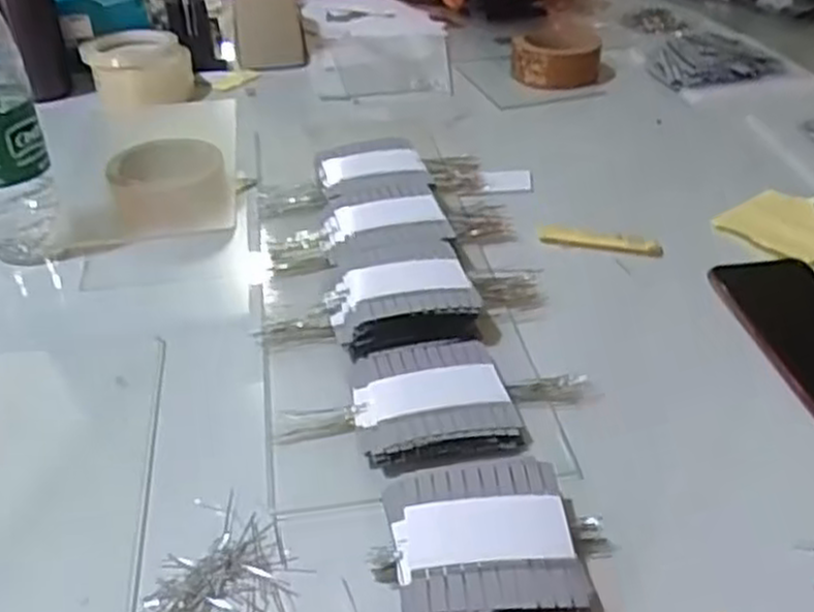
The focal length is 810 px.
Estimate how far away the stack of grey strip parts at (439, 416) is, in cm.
48.1
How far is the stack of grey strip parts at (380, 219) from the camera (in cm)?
62.0
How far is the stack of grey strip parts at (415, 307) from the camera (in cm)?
55.0
